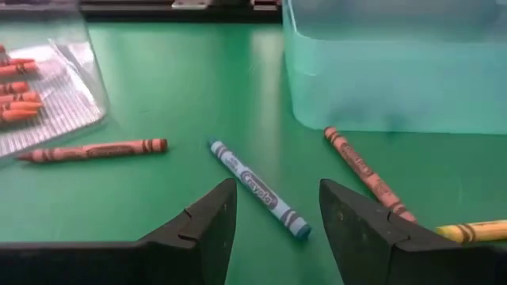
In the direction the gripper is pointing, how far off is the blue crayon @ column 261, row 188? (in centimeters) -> 2.7
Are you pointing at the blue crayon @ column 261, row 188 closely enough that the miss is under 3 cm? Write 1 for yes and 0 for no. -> 1
